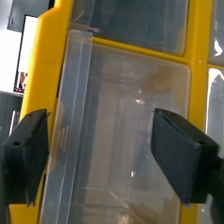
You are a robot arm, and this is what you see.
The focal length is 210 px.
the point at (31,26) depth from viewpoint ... 1.522 m
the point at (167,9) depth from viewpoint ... 0.147 m
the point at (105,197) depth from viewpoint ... 0.120 m
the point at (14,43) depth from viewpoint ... 3.448 m
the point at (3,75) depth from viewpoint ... 3.288 m
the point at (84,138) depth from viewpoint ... 0.119 m
